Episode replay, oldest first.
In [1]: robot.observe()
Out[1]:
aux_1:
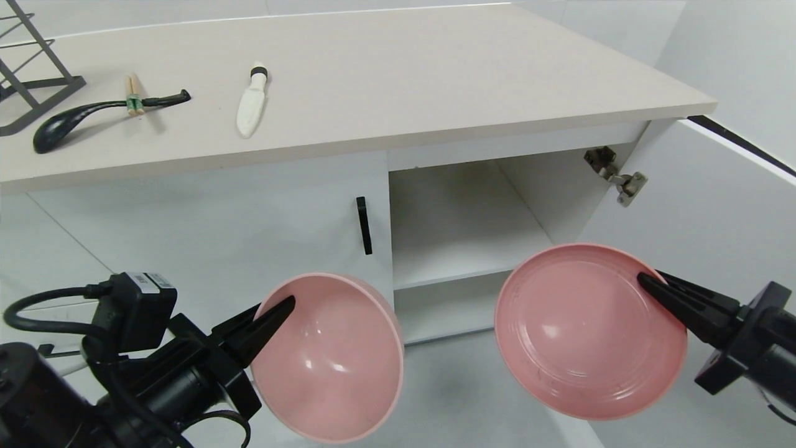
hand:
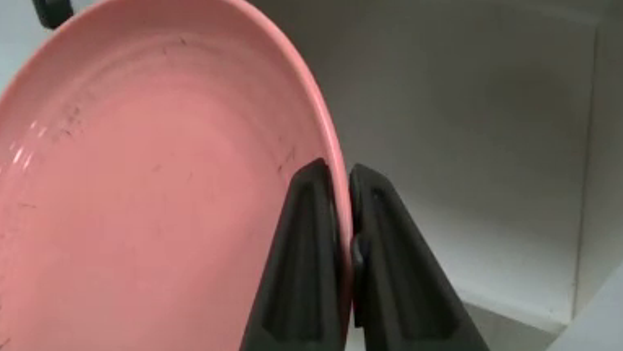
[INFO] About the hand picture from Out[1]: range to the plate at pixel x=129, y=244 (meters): 0.168
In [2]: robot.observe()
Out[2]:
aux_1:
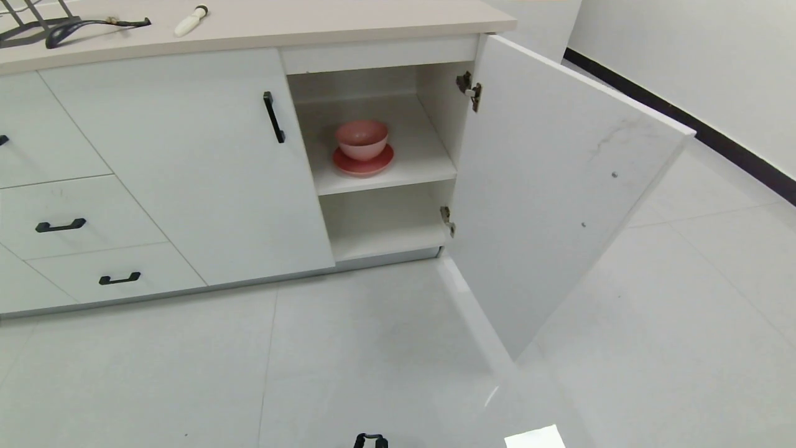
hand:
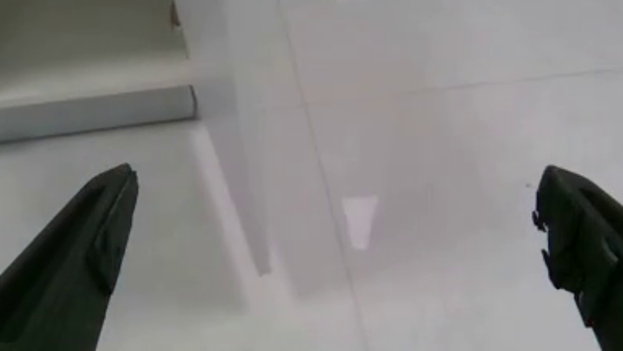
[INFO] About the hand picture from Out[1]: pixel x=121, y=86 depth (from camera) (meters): 0.177
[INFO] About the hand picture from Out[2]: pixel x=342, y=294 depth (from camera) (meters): 0.751
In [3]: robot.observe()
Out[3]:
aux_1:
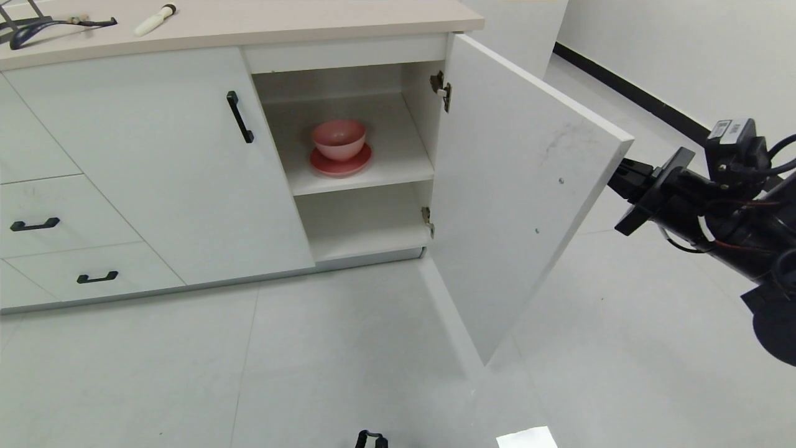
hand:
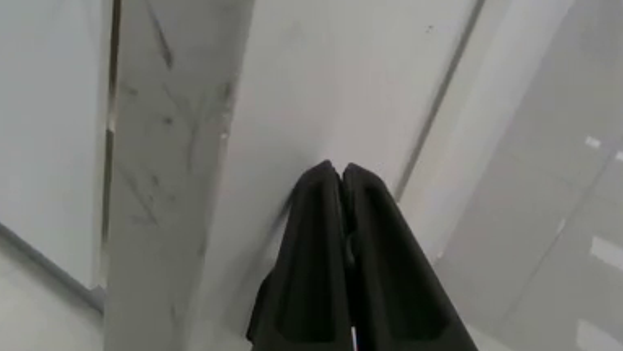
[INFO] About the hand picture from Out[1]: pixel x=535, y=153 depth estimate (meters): 0.530
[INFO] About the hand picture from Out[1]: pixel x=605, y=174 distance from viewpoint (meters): 0.455
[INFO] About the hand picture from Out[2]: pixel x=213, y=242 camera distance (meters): 0.812
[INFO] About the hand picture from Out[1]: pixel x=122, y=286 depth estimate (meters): 0.165
